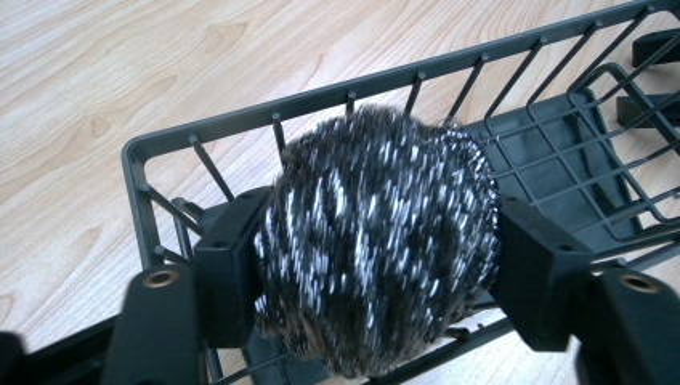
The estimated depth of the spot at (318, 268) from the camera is 0.069 m.
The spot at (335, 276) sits 0.068 m from the camera.
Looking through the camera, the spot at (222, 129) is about 0.112 m away.
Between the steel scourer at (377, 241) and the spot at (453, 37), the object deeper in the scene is the spot at (453, 37).
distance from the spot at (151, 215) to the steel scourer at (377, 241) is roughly 0.073 m
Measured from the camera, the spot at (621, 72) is 0.181 m away.
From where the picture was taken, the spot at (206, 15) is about 0.262 m away.
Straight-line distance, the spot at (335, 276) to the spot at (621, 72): 0.203 m.
